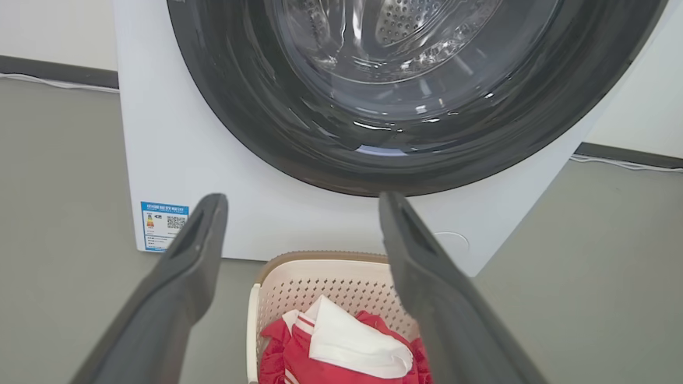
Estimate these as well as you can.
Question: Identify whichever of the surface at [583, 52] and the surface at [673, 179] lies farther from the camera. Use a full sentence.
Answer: Of the surface at [583, 52] and the surface at [673, 179], the one with the larger depth is the surface at [673, 179].

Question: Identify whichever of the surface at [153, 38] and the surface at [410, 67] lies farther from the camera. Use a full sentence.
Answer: Of the surface at [153, 38] and the surface at [410, 67], the one with the larger depth is the surface at [410, 67].

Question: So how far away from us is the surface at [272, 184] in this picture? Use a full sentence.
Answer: The distance from the camera to the surface at [272, 184] is 49.3 centimeters.

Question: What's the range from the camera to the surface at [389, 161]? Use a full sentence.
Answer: The distance from the camera to the surface at [389, 161] is 44.9 centimeters.

